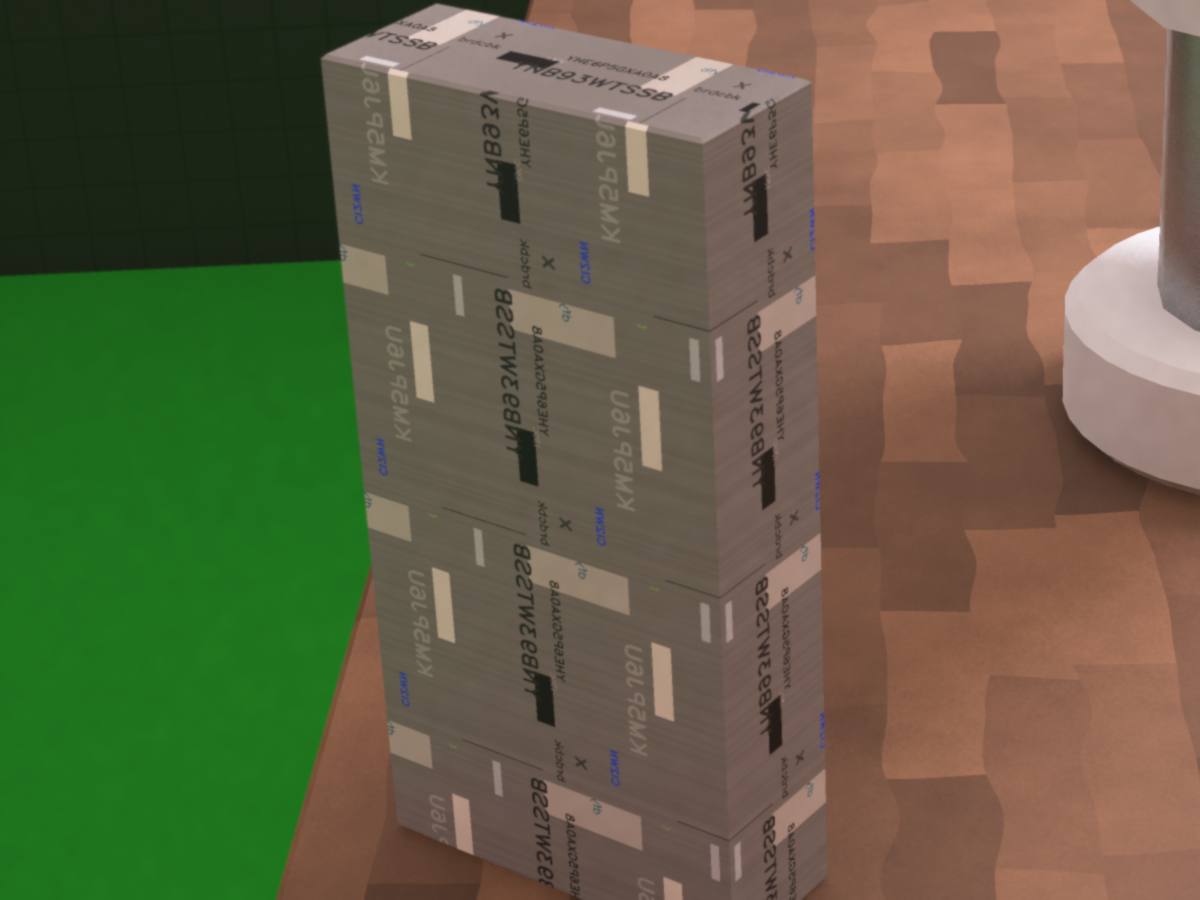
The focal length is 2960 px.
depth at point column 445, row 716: 63.2 centimetres
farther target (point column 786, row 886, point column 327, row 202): point column 327, row 202
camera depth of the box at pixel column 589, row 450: 57.3 centimetres
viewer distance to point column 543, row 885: 63.5 centimetres
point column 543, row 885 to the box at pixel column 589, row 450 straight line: 11.3 centimetres
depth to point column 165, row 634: 260.7 centimetres
